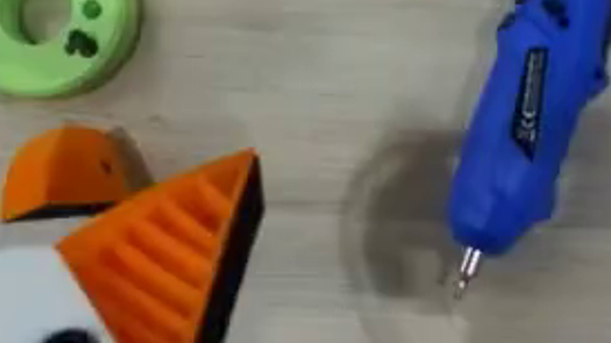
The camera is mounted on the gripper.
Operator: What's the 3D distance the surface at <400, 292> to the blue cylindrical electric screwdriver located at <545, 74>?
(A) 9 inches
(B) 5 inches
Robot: (B)
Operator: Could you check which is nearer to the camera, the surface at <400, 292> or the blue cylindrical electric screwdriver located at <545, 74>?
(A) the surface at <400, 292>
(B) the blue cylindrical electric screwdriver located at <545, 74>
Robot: (B)
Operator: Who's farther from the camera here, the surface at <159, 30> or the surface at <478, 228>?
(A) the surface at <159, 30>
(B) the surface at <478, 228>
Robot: (A)
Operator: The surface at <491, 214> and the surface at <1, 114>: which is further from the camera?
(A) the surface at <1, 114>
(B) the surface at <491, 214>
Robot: (A)
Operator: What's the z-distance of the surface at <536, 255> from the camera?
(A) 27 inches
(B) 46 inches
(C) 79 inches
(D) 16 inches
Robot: (D)
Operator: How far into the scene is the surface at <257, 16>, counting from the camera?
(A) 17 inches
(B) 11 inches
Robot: (A)
